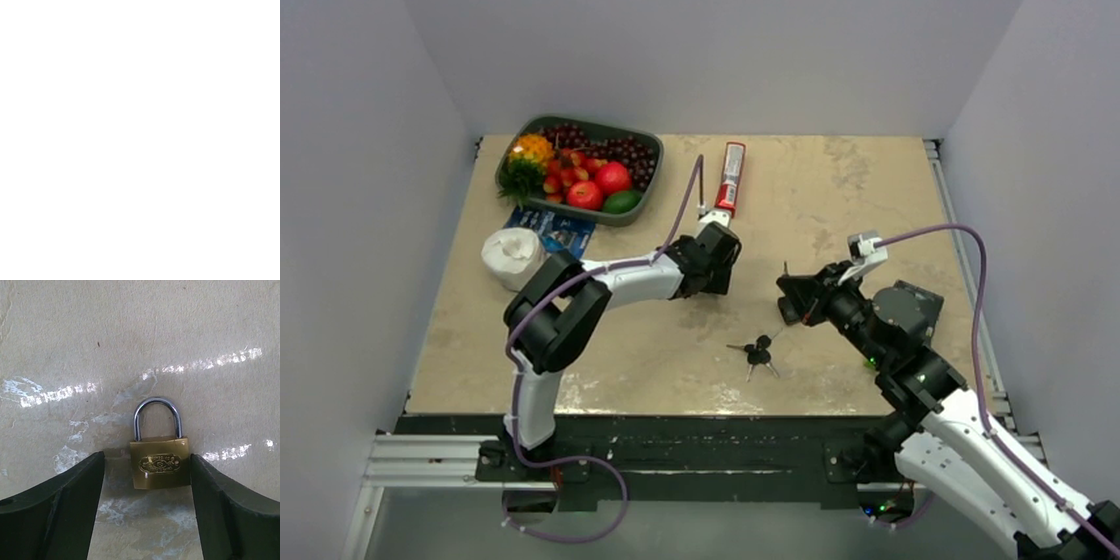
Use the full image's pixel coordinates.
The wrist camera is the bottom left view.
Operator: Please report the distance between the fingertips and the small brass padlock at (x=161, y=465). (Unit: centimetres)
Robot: 1.1
